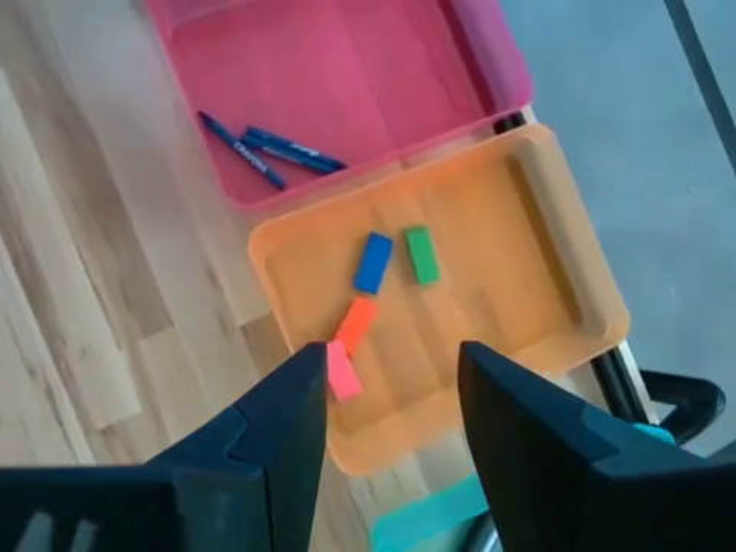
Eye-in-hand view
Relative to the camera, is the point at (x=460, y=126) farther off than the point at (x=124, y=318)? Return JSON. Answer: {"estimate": true}
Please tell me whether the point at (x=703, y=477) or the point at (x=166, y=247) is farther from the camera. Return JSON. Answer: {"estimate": "point at (x=166, y=247)"}
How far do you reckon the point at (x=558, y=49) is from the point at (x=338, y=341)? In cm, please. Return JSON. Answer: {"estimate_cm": 148.0}
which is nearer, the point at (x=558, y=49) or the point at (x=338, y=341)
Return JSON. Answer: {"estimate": "point at (x=338, y=341)"}
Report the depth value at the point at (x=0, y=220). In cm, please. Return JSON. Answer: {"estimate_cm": 35.2}
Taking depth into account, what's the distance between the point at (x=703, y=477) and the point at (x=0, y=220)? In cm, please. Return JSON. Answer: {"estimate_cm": 43.3}
